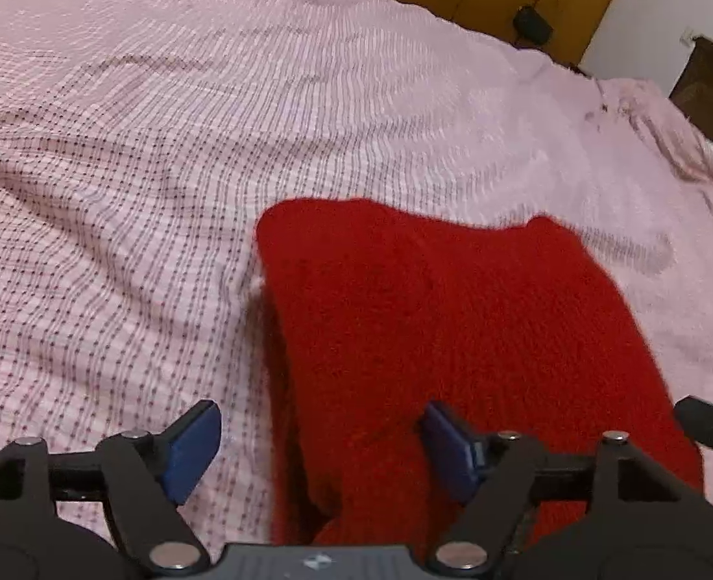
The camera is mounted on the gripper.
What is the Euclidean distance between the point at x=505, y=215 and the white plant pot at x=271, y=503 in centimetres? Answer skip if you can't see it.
skip
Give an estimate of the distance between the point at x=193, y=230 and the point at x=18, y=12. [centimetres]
45.7
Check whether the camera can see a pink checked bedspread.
Yes
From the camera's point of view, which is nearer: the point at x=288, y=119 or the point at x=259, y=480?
point at x=259, y=480
